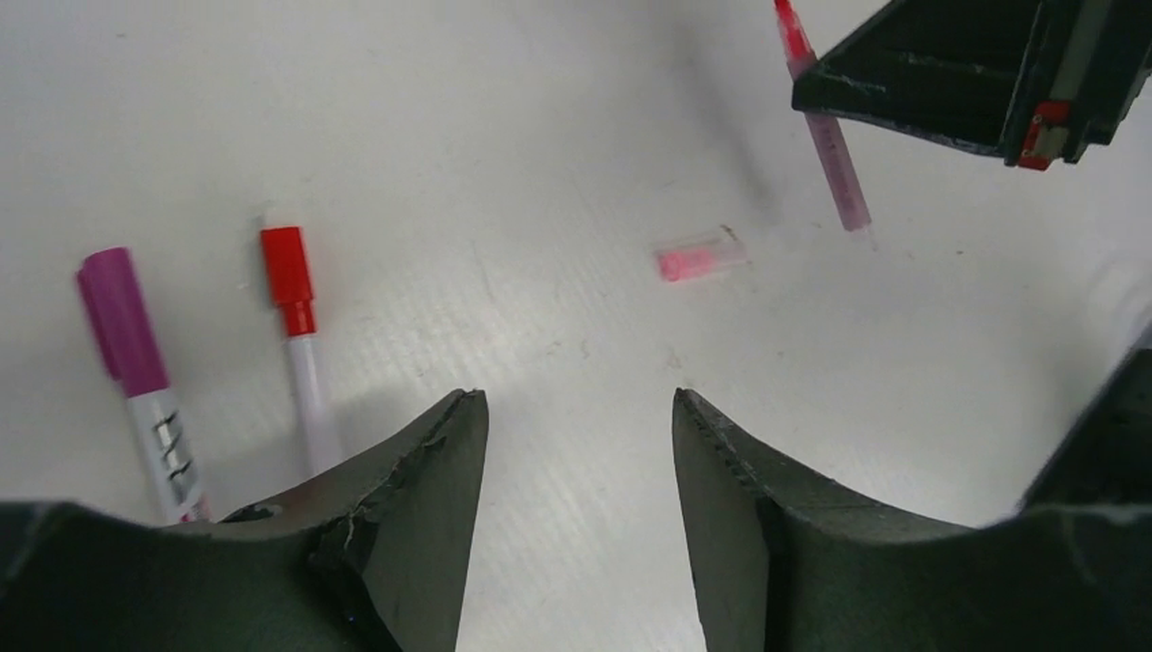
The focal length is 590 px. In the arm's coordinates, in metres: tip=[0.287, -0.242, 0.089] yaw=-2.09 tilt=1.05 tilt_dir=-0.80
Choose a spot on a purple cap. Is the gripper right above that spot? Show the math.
Purple cap: pixel (106, 277)
Spot straight below the gripper: (492, 400)
Gap right in the image ≈ -0.115 m
Gap up in the image ≈ 0.033 m
Image right, in the arm's axes = (cos(yaw), sin(yaw)) = (cos(-2.09), sin(-2.09)) = (-0.496, -0.868)
Image up, in the arm's axes = (-sin(yaw), cos(yaw)) = (0.868, -0.496)
Move = gap right * image right + gap up * image up = -0.115 * (-0.496, -0.868) + 0.033 * (0.868, -0.496) = (0.086, 0.083) m
Target = tip + move = (0.287, -0.242) + (0.086, 0.083) = (0.373, -0.159) m
Length of the move = sqrt(0.086^2 + 0.083^2) = 0.120 m
Lined up (within 0.02 m)? 0.120 >= 0.02, so no
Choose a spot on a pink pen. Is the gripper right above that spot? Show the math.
Pink pen: pixel (829, 141)
Spot straight below the gripper: (492, 400)
Gap right in the image ≈ 0.125 m
Gap up in the image ≈ 0.105 m
Image right, in the arm's axes = (cos(yaw), sin(yaw)) = (cos(-2.09), sin(-2.09)) = (-0.496, -0.868)
Image up, in the arm's axes = (-sin(yaw), cos(yaw)) = (0.868, -0.496)
Move = gap right * image right + gap up * image up = 0.125 * (-0.496, -0.868) + 0.105 * (0.868, -0.496) = (0.029, -0.161) m
Target = tip + move = (0.287, -0.242) + (0.029, -0.161) = (0.316, -0.403) m
Length of the move = sqrt(0.029^2 + (-0.161)^2) = 0.164 m
Lined up (within 0.02 m)? 0.164 >= 0.02, so no
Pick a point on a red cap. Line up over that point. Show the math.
Red cap: pixel (281, 241)
Spot straight below the gripper: (492, 400)
Gap right in the image ≈ -0.072 m
Gap up in the image ≈ 0.048 m
Image right, in the arm's axes = (cos(yaw), sin(yaw)) = (cos(-2.09), sin(-2.09)) = (-0.496, -0.868)
Image up, in the arm's axes = (-sin(yaw), cos(yaw)) = (0.868, -0.496)
Move = gap right * image right + gap up * image up = -0.072 * (-0.496, -0.868) + 0.048 * (0.868, -0.496) = (0.077, 0.039) m
Target = tip + move = (0.287, -0.242) + (0.077, 0.039) = (0.364, -0.203) m
Length of the move = sqrt(0.077^2 + 0.039^2) = 0.086 m
Lined up before the move (within 0.02 m)? 0.086 >= 0.02, so no
